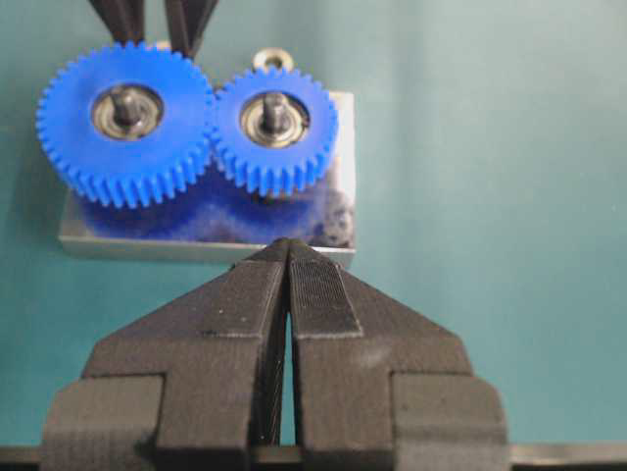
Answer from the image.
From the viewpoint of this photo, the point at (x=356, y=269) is 326 mm away.
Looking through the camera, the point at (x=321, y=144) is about 283 mm away.
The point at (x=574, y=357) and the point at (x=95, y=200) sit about 245 mm from each other.
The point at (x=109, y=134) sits 279 mm from the camera.
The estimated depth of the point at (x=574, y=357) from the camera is 312 mm.
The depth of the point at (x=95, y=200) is 284 mm.
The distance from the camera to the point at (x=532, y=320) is 319 mm.
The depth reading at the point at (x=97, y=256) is 318 mm.
